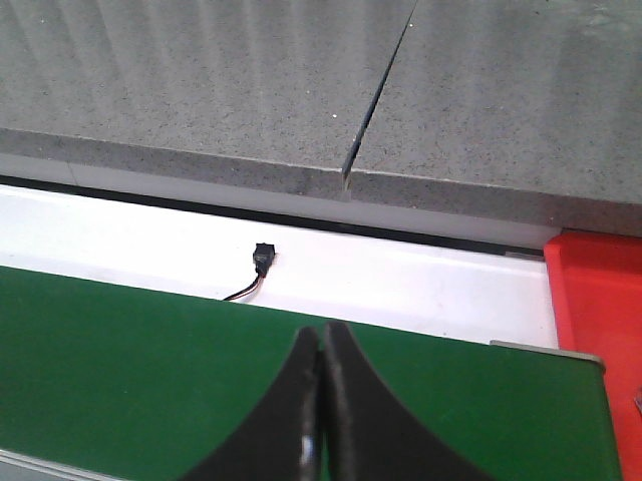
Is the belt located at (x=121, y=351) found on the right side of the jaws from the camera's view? no
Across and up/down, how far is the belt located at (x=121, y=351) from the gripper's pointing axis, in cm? 15.3 centimeters left, 14.8 centimeters down
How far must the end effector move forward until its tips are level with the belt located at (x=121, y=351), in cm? 22.1 centimeters
